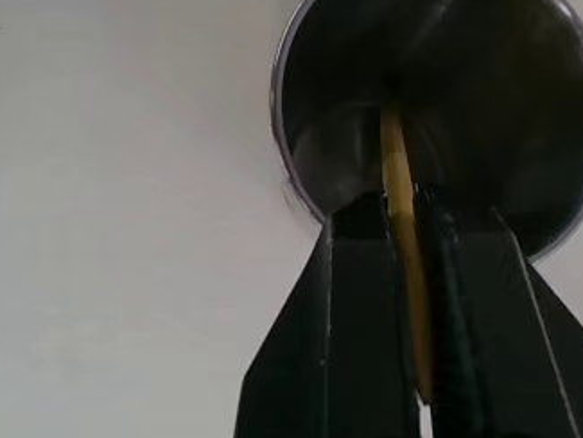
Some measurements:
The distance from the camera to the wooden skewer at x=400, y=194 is 3.7 in.
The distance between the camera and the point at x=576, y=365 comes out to 2.5 in.
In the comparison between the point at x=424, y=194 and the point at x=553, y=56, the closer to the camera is the point at x=424, y=194.
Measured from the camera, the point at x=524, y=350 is 2.5 in away.
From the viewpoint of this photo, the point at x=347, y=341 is 2.6 in away.
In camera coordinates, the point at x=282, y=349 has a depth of 2.6 in.
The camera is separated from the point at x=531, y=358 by 2.5 in.
